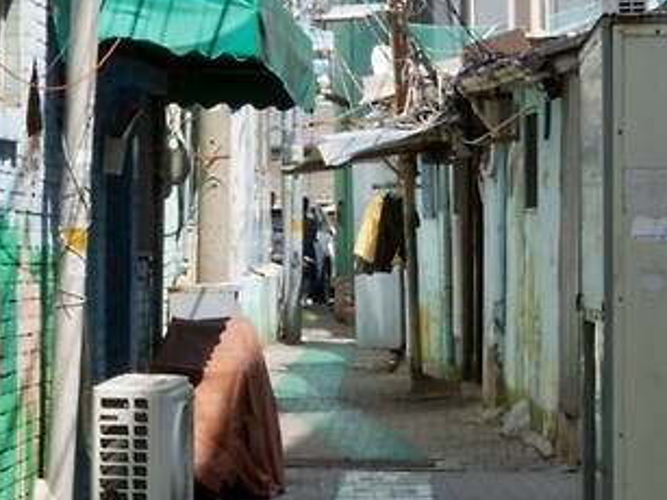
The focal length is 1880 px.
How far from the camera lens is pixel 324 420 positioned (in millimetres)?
18675

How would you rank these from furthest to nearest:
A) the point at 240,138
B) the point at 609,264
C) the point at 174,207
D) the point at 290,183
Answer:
the point at 290,183 → the point at 240,138 → the point at 174,207 → the point at 609,264

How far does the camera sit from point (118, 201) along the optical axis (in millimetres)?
12253

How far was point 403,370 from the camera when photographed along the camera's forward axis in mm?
24590

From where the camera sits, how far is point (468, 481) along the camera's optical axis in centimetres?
1398

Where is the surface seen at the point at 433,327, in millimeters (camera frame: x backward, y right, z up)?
(-23905, 1270, -980)

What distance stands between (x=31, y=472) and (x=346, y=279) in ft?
90.7

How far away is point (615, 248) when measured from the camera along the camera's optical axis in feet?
28.9

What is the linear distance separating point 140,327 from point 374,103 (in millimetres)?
13927

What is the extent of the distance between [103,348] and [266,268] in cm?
1906

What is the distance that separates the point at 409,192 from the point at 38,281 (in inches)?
509

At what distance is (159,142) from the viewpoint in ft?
45.0

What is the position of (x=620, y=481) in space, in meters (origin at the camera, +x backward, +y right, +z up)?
(-8.88, 1.36, -1.09)

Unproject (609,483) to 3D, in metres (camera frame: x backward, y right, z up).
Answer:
(-8.91, 1.31, -1.11)

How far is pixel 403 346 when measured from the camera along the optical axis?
2612 centimetres

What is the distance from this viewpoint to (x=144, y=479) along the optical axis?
32.7ft

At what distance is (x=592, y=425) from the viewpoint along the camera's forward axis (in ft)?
30.8

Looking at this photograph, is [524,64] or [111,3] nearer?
[111,3]

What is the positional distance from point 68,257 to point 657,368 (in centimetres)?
306

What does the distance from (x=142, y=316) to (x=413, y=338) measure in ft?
25.4

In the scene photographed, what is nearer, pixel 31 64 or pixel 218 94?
pixel 31 64

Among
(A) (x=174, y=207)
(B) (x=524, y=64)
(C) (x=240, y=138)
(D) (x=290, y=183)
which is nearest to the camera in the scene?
(B) (x=524, y=64)

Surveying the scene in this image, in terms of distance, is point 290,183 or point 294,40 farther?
point 290,183
